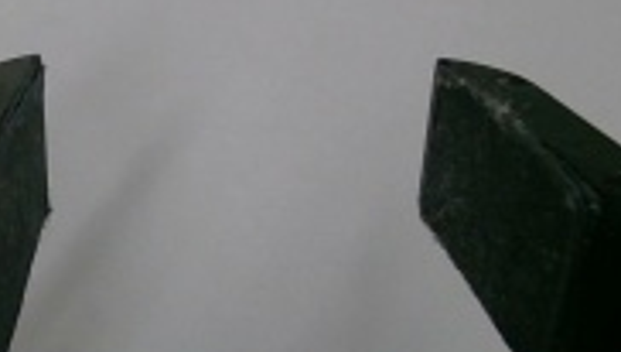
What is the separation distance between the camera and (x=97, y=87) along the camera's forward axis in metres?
0.164

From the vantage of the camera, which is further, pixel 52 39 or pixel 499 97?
pixel 52 39

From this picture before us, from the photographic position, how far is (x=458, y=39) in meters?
0.210

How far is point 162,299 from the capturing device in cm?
15.6

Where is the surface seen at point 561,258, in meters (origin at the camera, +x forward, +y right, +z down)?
(0.082, 0.025, 0.008)

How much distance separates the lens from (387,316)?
17.6 centimetres

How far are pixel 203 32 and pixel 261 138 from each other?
0.030m

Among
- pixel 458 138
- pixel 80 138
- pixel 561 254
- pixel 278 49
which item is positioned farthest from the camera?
pixel 278 49

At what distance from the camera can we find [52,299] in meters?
0.146

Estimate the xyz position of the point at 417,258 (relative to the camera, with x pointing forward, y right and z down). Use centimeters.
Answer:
(18.4, 2.4, 1.9)

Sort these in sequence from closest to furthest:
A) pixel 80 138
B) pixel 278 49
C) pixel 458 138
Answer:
pixel 458 138, pixel 80 138, pixel 278 49

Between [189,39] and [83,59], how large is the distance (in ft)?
0.089

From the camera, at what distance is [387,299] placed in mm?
178

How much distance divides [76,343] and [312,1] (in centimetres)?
10.5

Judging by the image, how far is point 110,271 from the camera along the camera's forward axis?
153 mm

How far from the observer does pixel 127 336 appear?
0.150 metres

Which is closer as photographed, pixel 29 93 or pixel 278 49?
pixel 29 93

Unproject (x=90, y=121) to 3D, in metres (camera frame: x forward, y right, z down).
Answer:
(0.161, -0.049, -0.012)

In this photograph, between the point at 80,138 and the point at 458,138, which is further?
the point at 80,138

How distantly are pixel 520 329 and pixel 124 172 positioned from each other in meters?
0.096

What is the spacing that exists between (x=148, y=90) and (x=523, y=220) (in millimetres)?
103

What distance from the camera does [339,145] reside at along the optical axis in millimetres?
185
